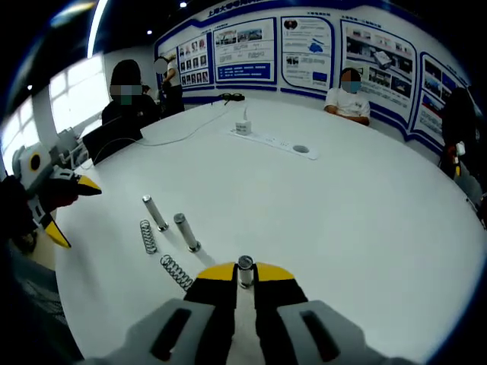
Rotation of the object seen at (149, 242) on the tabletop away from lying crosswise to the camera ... 55°
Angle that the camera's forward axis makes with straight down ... 52°
